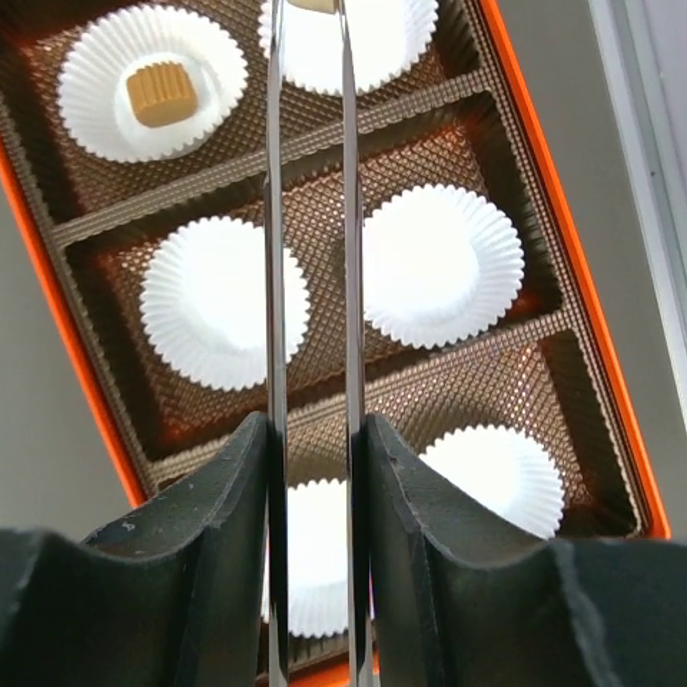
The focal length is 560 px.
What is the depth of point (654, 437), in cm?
28.9
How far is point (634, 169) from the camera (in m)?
0.285
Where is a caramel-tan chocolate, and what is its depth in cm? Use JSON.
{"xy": [163, 96], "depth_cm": 24.2}
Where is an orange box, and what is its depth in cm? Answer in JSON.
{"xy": [78, 358], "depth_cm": 21.5}
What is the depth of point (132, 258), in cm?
25.9
